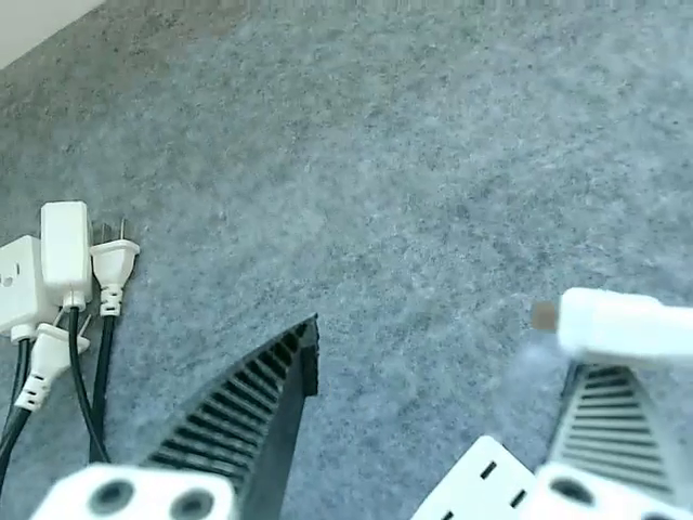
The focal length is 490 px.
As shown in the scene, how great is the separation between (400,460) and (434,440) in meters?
0.016

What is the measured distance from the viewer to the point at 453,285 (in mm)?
228

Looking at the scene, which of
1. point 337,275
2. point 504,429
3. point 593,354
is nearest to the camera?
point 593,354

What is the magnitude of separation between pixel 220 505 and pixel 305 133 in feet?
0.843

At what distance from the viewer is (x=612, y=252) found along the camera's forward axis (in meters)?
0.213

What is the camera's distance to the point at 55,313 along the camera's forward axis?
265 millimetres

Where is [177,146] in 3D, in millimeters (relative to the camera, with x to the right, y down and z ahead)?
(-112, -78, 327)

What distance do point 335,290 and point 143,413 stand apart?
0.113 metres

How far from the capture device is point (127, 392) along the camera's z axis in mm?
252

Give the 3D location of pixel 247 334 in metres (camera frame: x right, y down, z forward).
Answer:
(-0.050, 0.036, 0.248)

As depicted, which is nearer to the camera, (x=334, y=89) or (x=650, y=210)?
(x=650, y=210)

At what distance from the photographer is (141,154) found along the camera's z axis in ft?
1.095

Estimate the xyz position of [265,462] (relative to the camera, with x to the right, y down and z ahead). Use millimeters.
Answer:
(-15, 37, 91)

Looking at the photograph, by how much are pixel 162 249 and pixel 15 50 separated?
10.06 inches

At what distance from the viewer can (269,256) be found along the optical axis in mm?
268

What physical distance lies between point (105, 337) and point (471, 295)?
194mm

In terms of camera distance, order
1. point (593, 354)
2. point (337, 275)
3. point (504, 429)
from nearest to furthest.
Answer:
point (593, 354), point (504, 429), point (337, 275)

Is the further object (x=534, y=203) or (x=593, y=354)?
(x=534, y=203)

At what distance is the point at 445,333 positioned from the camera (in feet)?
0.715

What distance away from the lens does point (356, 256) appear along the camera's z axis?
0.824 ft

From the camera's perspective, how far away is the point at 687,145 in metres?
0.227

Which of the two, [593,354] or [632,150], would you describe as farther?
[632,150]

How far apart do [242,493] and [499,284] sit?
169mm
